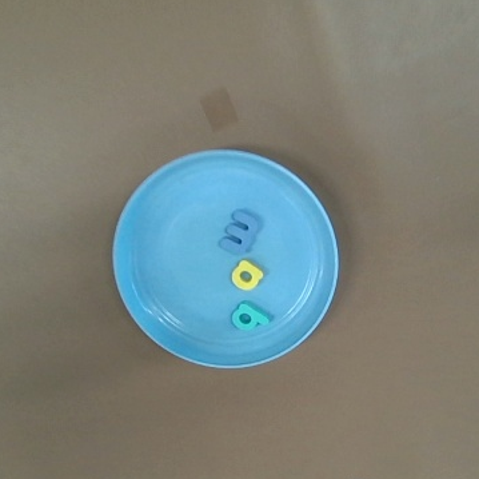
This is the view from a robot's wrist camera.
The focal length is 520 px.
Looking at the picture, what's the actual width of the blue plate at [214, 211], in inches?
Approximately 7.9 in.
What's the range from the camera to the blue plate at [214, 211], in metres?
Somewhere near 0.460 m.
